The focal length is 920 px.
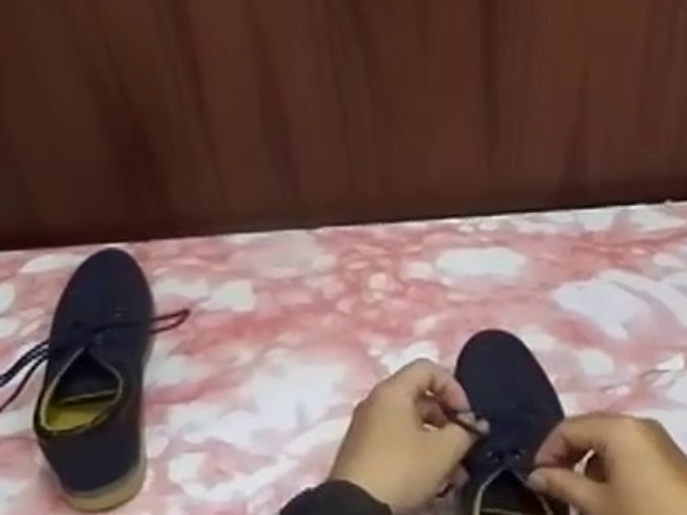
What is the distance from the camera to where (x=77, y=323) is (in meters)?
0.808

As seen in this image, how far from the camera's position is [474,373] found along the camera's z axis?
2.491 feet

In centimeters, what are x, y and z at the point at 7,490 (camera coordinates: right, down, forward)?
(-27.7, 19.2, 78.9)

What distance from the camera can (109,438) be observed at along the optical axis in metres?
0.741

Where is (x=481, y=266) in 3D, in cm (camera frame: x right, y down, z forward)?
(13.5, 0.8, 89.5)

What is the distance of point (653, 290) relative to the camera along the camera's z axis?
0.848 m

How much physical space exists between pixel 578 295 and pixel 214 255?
36.2 cm

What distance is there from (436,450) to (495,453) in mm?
72

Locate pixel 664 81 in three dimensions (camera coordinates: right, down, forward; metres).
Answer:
(0.299, -0.163, 0.839)

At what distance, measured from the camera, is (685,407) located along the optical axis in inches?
29.97

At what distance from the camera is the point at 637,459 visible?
57.1 centimetres

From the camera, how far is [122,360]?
2.515ft

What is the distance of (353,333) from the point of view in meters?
0.855

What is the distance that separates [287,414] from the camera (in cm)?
80.4
